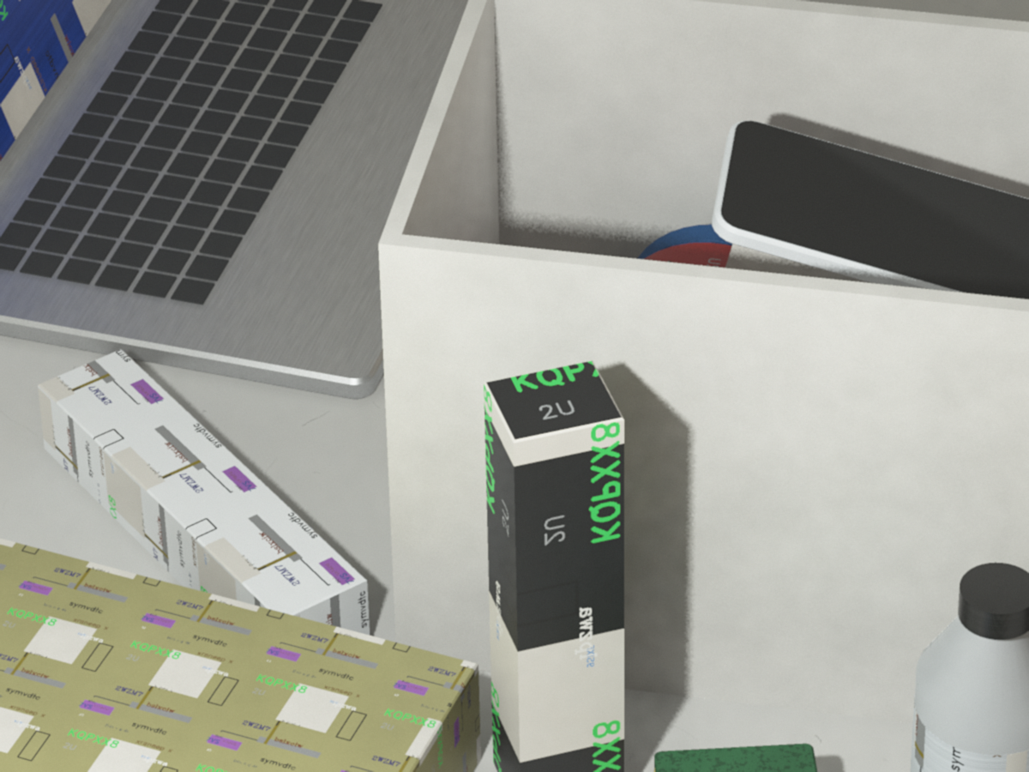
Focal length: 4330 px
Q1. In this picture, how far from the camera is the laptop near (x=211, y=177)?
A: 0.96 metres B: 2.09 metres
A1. B

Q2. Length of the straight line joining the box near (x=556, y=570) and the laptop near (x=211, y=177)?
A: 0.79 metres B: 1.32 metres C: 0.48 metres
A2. C

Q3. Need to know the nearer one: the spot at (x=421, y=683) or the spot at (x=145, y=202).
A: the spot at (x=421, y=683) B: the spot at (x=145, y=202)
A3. A

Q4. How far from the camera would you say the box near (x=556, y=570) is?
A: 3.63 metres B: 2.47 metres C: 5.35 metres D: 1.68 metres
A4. D

